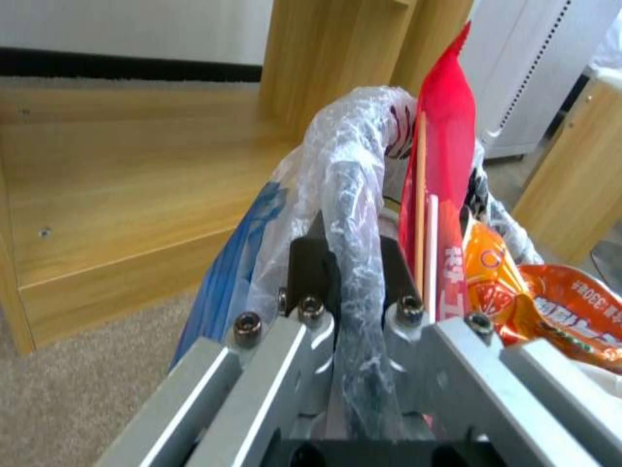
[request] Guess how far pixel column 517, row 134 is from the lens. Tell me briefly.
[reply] Around 140.7 cm.
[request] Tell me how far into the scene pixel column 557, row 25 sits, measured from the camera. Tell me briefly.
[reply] Estimated at 108.1 cm.
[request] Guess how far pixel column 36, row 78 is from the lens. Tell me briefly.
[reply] Roughly 80.6 cm.
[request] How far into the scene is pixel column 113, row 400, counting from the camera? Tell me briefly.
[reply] Looks like 42.0 cm.
